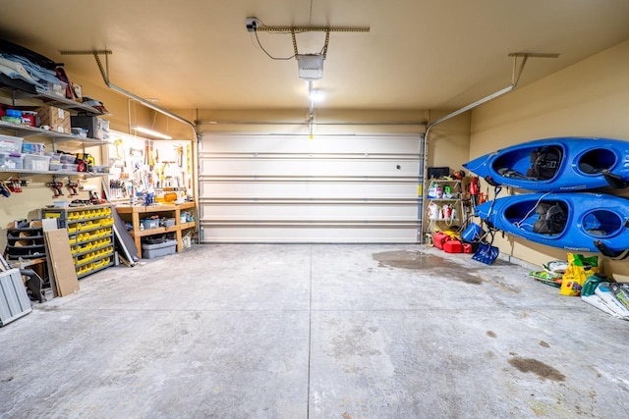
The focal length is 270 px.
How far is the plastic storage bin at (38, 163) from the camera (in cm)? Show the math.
Endpoints: (22, 161), (49, 163)
Physical size ≈ 31.5 cm
Size in pixels = sqrt((49 - 22)^2 + (163 - 161)^2) = 27 px
Depth = focal length * physical size / size in pixels = 270 * 31.5 / 27 = 315.0 cm
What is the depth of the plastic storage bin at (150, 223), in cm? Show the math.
Endpoints: (140, 224), (159, 221)
Physical size ≈ 35.7 cm
Size in pixels = sqrt((159 - 140)^2 + (224 - 221)^2) = 19 px
Depth = focal length * physical size / size in pixels = 270 * 35.7 / 19 = 507.3 cm
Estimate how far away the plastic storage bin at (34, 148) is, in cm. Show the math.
Endpoints: (21, 147), (45, 149)
Physical size ≈ 27.8 cm
Size in pixels = sqrt((45 - 21)^2 + (149 - 147)^2) = 24 px
Depth = focal length * physical size / size in pixels = 270 * 27.8 / 24 = 312.8 cm
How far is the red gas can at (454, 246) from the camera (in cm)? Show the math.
Endpoints: (442, 247), (463, 247)
Physical size ≈ 39.1 cm
Size in pixels = 463 - 442 = 21 px
Depth = focal length * physical size / size in pixels = 270 * 39.1 / 21 = 502.7 cm
